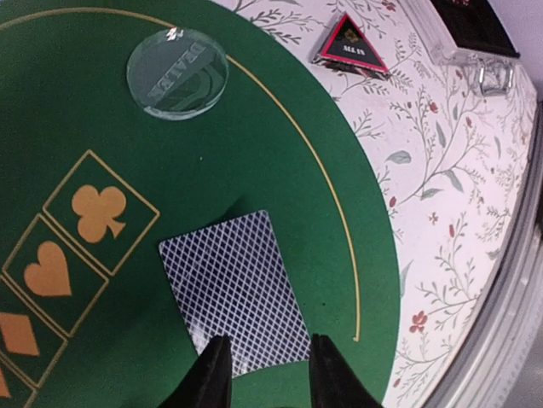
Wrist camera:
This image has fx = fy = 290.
[request] Is the single card located at <233, 294> more distant from the camera than 20 cm? Format: JSON
[reply] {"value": false}
[request] What depth does the camera see the green mat located at <101, 110> at in centimetres? A rough figure will do. Format: JSON
[reply] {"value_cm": 14}
[request] Check if the spot at <384, 161> is closer to camera than the spot at <96, 298>. Format: JSON
[reply] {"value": false}
[request] How distant is the green mat located at <101, 110> from the single card located at <233, 294> in centimetres? A rough figure will do. Format: JSON
[reply] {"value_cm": 13}
[request] Work out how far the spot at <69, 124> is from the camera's viewpoint. Give it in centimetres. A rough figure will do. Format: JSON
[reply] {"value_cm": 13}
